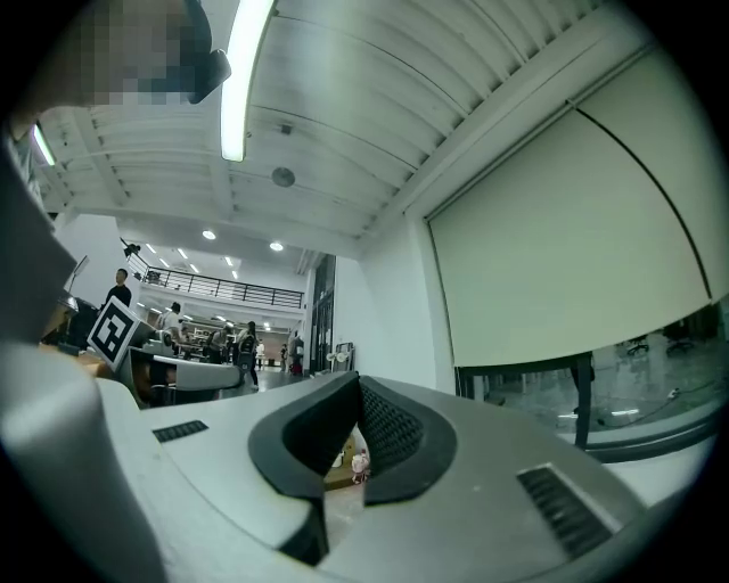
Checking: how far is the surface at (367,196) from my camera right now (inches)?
around 66.7 inches

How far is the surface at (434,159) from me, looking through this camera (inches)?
around 46.5 inches

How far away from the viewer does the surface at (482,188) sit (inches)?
around 41.5 inches

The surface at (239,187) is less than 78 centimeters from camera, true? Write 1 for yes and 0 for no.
0

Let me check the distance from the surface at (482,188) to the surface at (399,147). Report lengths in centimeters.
around 75.4 centimeters

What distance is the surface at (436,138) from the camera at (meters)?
around 1.068 meters

